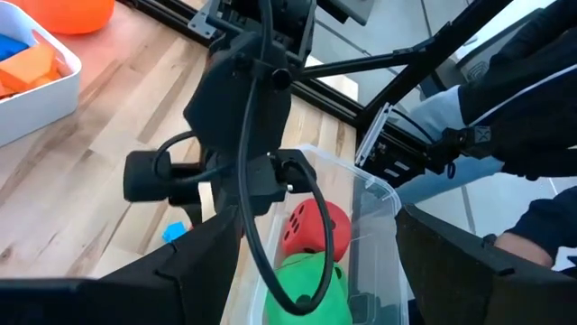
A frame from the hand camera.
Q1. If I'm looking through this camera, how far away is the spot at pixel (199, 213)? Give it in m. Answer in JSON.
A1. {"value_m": 0.304}

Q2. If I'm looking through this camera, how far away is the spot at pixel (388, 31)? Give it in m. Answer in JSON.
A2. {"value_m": 3.194}

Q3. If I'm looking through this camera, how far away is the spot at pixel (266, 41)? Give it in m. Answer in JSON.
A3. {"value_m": 0.176}

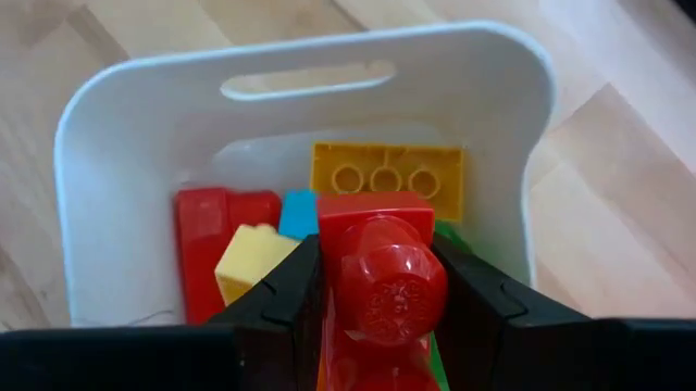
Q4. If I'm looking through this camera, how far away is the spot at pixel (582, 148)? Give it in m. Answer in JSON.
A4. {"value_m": 0.176}

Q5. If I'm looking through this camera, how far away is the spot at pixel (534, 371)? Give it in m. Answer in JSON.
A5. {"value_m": 0.052}

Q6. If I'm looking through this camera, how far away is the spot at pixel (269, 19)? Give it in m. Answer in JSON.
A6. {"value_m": 0.179}

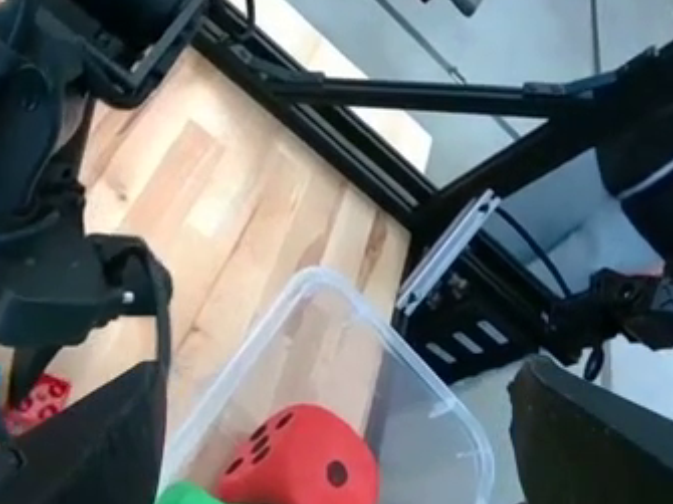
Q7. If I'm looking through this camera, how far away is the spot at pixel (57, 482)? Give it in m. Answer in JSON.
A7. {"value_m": 0.063}

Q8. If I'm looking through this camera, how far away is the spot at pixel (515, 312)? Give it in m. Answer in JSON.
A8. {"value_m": 0.798}

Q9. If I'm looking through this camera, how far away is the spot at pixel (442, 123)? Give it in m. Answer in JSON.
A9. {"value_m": 0.905}

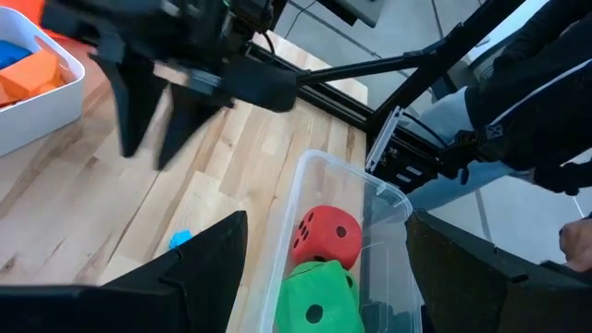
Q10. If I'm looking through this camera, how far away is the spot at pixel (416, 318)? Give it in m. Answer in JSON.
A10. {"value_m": 0.350}

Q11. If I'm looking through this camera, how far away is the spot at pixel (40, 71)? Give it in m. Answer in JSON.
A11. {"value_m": 0.364}

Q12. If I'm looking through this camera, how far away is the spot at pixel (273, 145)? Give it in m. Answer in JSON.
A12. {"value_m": 0.567}

